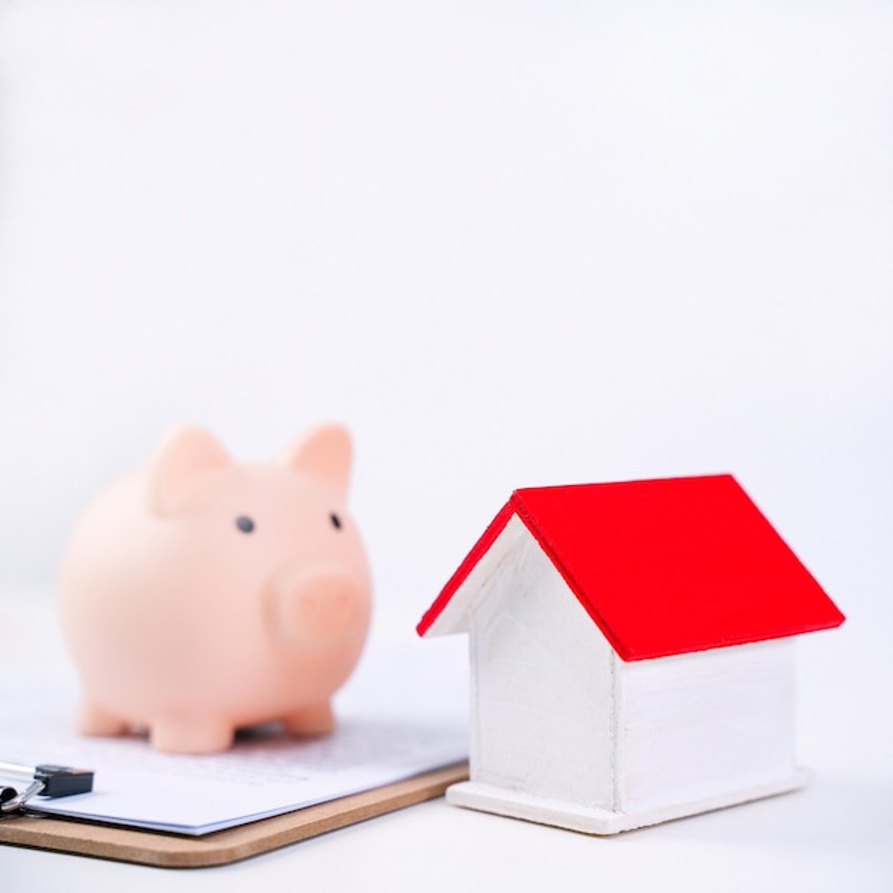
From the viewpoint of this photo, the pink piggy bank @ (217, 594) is 67.8cm away.
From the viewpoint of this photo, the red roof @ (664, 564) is 62.0cm away.
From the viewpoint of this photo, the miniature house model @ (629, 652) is 58.8cm away.
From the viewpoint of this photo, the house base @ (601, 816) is 59.7cm away.
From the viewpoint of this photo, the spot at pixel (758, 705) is 63.6cm away.
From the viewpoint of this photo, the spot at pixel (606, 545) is 61.3cm away.
